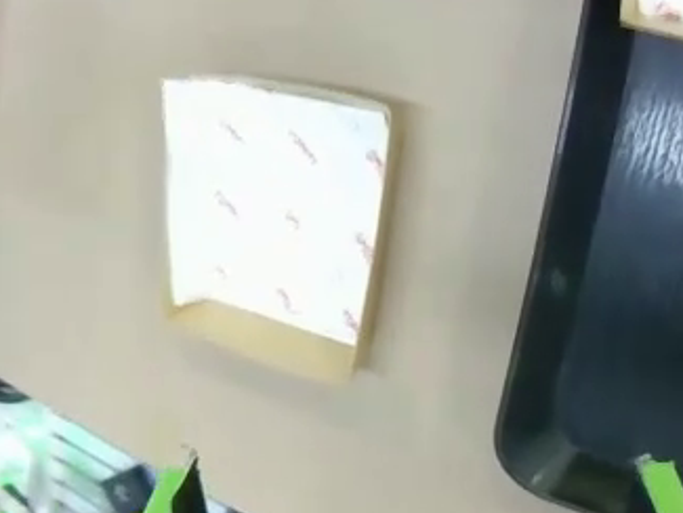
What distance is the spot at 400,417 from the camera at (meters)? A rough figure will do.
0.40

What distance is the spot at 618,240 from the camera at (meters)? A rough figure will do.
0.32

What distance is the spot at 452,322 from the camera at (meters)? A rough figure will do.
0.38

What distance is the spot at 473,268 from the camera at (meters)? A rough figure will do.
0.37

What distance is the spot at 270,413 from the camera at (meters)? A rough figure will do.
0.45

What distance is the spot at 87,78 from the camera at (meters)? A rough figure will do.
0.48

